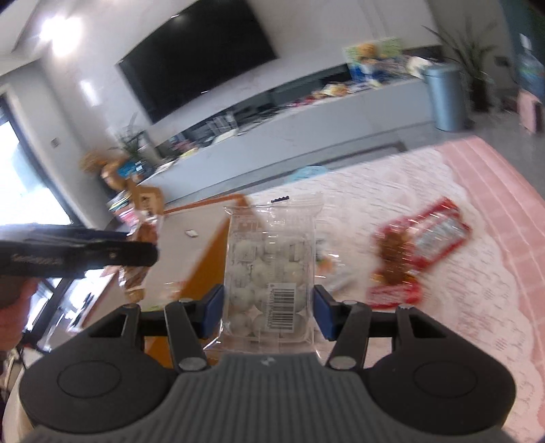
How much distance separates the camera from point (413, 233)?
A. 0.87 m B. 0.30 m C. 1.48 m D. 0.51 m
B.
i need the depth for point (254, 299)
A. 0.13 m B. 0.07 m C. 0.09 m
A.
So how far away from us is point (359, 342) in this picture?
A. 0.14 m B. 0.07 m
B.
